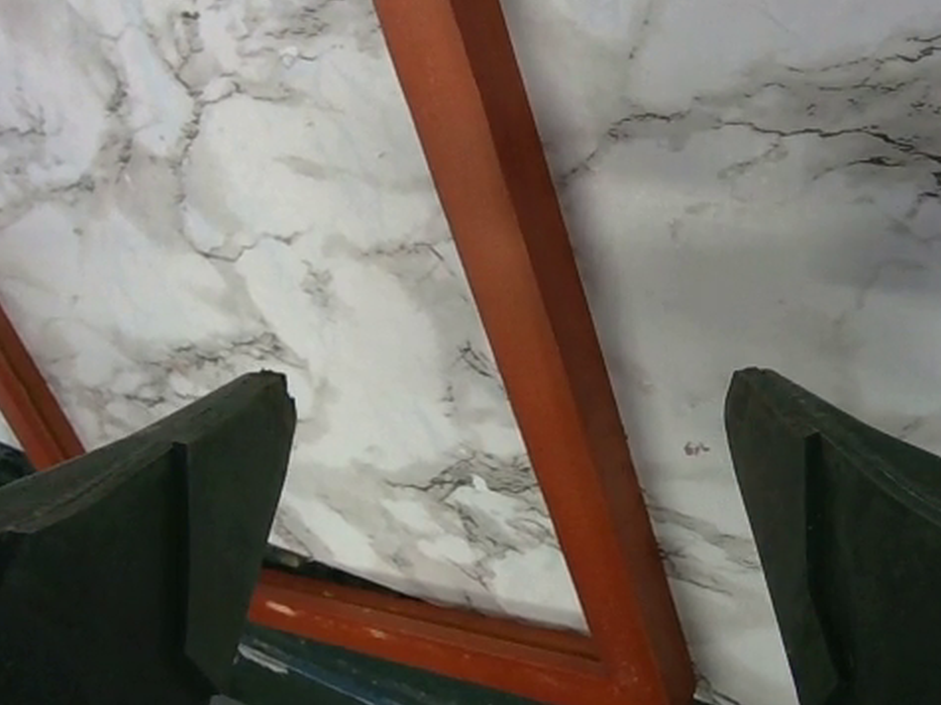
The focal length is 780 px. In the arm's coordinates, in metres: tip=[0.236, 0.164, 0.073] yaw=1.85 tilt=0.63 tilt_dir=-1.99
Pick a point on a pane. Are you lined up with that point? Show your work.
Pane: pixel (159, 127)
Where the gripper would land if it went straight down: (630, 266)
Gap right in the image ~ -0.168 m
Gap up in the image ~ 0.015 m
Image right, in the arm's axes = (cos(yaw), sin(yaw)) = (cos(1.85), sin(1.85)) = (-0.276, 0.961)
Image up, in the arm's axes = (-sin(yaw), cos(yaw)) = (-0.961, -0.276)
Move = gap right * image right + gap up * image up = -0.168 * (-0.276, 0.961) + 0.015 * (-0.961, -0.276) = (0.032, -0.166) m
New position = tip + move = (0.236, 0.164) + (0.032, -0.166) = (0.268, -0.002) m
Length of the move = sqrt(0.032**2 + (-0.166)**2) = 0.169 m
Lined up (within 0.02 m)? 0.169 >= 0.02, so no
